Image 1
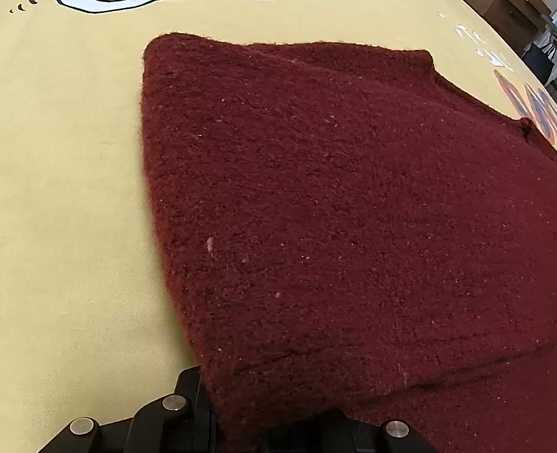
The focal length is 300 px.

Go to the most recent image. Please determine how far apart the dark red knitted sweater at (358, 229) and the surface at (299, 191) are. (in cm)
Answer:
Measured in 3D, the distance from the dark red knitted sweater at (358, 229) to the surface at (299, 191) is 2.7 cm.
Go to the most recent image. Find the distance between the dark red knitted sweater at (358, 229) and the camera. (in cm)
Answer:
The camera is separated from the dark red knitted sweater at (358, 229) by 11.3 cm.
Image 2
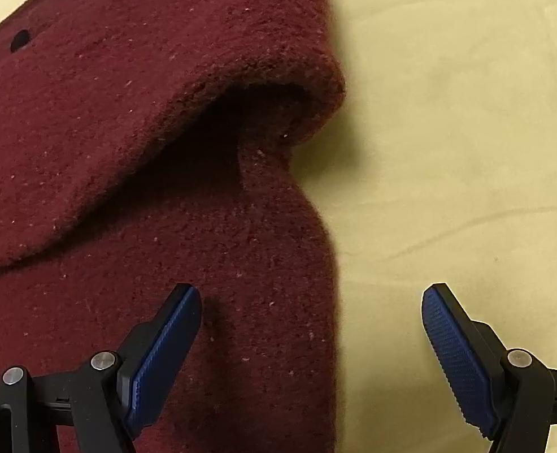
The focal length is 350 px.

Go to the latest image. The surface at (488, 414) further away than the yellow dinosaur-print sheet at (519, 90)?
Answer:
No.
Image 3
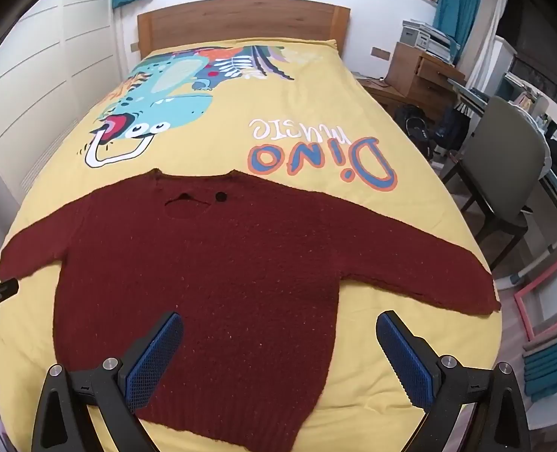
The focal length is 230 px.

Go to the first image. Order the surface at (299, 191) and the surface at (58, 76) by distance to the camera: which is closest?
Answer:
From the camera's viewpoint, the closer of the surface at (299, 191) and the surface at (58, 76) is the surface at (299, 191).
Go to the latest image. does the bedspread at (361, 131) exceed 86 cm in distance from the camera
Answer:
No.
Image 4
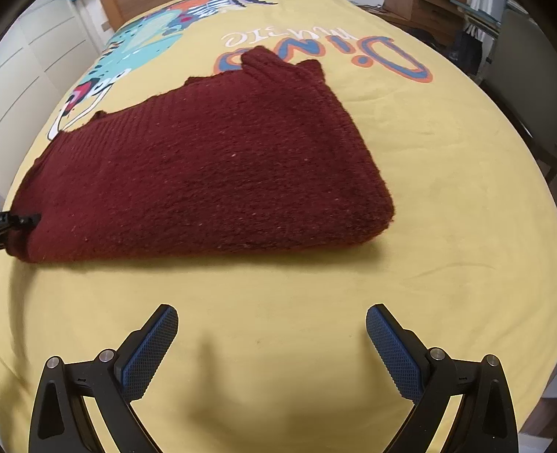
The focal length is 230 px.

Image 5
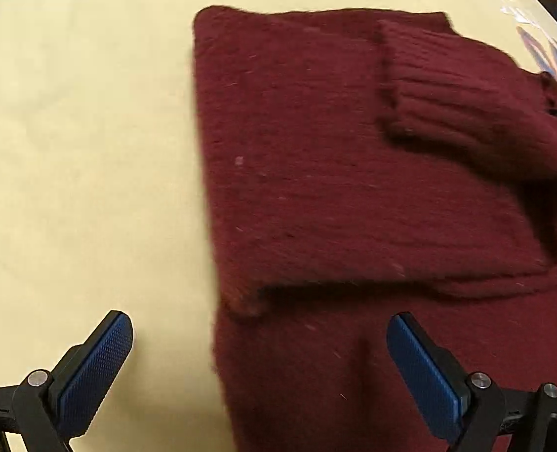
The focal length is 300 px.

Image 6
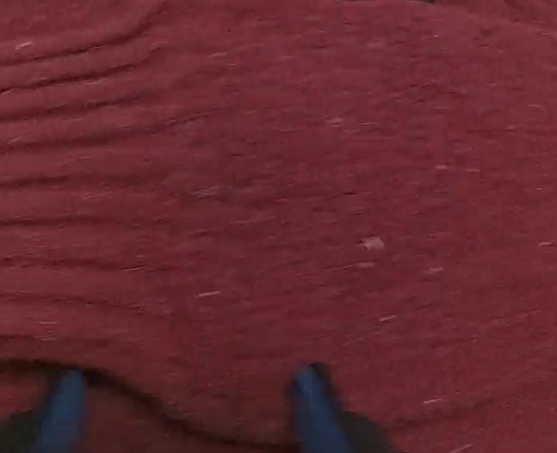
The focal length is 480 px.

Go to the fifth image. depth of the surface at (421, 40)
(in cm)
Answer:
By my estimate, the surface at (421, 40) is 12.9 cm from the camera.
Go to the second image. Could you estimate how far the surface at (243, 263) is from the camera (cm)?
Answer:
The range from the camera to the surface at (243, 263) is 13.7 cm.
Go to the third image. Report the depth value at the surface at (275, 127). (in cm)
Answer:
Looking through the camera, the surface at (275, 127) is about 59.2 cm away.
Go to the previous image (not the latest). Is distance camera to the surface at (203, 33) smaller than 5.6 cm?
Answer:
No.
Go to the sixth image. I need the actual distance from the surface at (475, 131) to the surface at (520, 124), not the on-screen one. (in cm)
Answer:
The distance from the surface at (475, 131) to the surface at (520, 124) is 2.8 cm.
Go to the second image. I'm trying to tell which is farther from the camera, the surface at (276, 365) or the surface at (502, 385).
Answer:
From the camera's viewpoint, the farther of the surface at (276, 365) and the surface at (502, 385) is the surface at (276, 365).
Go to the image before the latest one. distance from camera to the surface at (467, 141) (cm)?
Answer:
The surface at (467, 141) lies at roughly 12.1 cm from the camera.
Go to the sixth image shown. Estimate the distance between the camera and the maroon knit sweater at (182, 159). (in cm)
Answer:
The maroon knit sweater at (182, 159) is at a depth of 13.0 cm.
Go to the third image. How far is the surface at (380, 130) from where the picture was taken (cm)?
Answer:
From the lens, the surface at (380, 130) is about 67.9 cm away.
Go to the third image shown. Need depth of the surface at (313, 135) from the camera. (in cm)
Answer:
The z-distance from the camera to the surface at (313, 135) is 58.7 cm.
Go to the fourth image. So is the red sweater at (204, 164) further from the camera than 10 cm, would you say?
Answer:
Yes.
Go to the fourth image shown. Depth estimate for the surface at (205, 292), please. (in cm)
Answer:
The image puts the surface at (205, 292) at a depth of 14.7 cm.
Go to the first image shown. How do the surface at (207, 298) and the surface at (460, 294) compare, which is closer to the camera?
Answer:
Comparing the surface at (207, 298) and the surface at (460, 294), the smaller distance from the camera belongs to the surface at (207, 298).
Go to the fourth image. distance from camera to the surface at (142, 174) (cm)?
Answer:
Measured from the camera, the surface at (142, 174) is 16.2 cm away.
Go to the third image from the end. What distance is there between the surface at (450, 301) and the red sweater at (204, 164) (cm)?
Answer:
The straight-line distance between the surface at (450, 301) and the red sweater at (204, 164) is 20.9 cm.
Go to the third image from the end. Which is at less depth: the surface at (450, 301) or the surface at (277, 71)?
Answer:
Depth-wise, of the surface at (450, 301) and the surface at (277, 71), the nearer is the surface at (450, 301).
